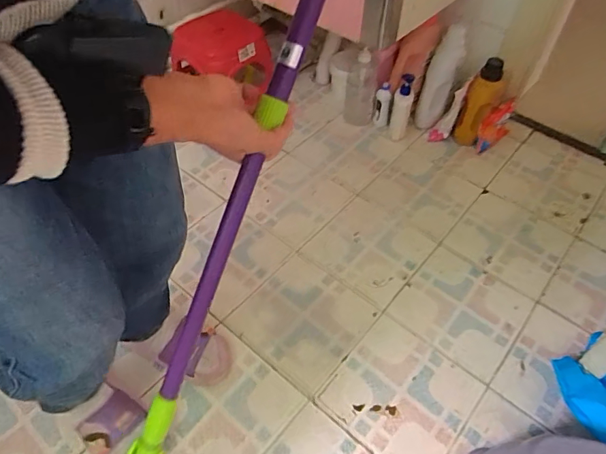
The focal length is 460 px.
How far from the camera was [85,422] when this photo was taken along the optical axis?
2.477ft

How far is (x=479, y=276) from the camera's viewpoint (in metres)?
1.013

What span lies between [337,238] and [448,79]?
1.877 feet

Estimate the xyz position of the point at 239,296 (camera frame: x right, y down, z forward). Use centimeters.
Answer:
(-13.7, 14.9, 99.6)

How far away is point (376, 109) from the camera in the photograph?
51.86 inches

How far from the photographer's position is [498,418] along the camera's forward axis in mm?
831

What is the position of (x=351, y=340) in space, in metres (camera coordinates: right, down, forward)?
(0.097, 0.229, 0.940)

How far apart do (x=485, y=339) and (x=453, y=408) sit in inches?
6.24

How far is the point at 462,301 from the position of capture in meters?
0.987

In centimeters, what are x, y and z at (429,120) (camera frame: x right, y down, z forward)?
(35.6, -30.0, 129.7)

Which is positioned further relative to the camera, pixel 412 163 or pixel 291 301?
pixel 412 163

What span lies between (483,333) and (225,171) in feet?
2.373

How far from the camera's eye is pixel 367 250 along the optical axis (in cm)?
106.0

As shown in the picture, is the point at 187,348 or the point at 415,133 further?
the point at 415,133

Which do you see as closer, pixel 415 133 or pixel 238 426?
pixel 238 426

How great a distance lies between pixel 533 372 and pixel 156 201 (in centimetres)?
74.6

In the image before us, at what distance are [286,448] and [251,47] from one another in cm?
99.5

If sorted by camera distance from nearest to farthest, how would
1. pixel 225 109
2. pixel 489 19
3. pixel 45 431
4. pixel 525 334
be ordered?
pixel 225 109 < pixel 45 431 < pixel 525 334 < pixel 489 19

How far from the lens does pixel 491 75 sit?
123.5 cm

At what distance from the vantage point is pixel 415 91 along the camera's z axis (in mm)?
1295

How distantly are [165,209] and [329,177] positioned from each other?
0.666m

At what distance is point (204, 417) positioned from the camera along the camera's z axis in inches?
33.25

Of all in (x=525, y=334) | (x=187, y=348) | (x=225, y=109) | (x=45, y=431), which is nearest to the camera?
(x=225, y=109)
